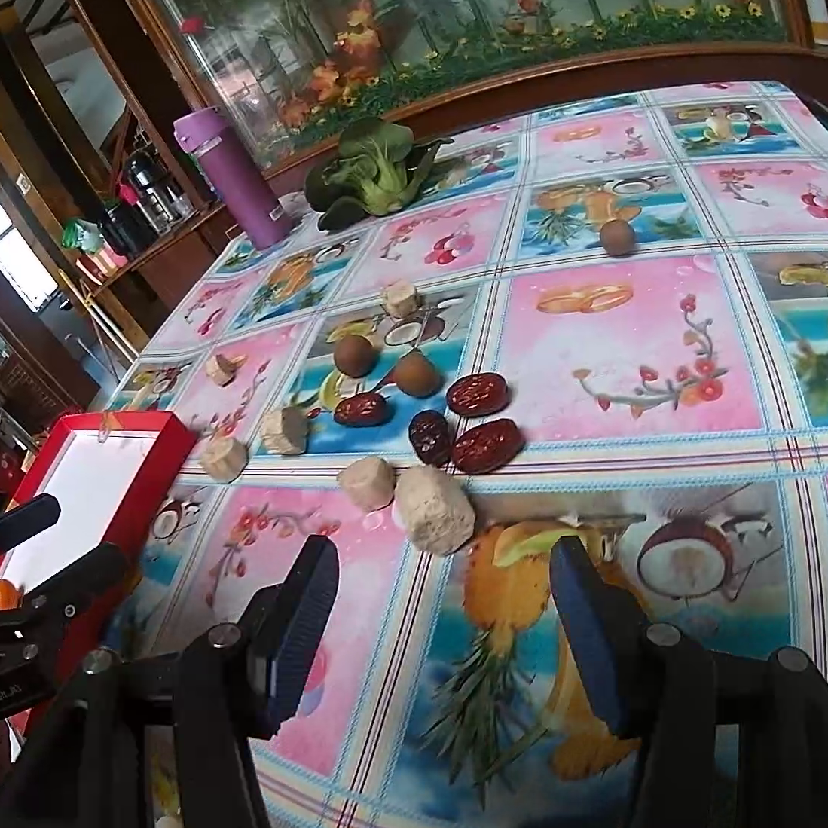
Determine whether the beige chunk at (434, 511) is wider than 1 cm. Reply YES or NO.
YES.

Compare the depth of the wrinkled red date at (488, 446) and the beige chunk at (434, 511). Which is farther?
wrinkled red date

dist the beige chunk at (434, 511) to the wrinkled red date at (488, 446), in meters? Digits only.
0.039

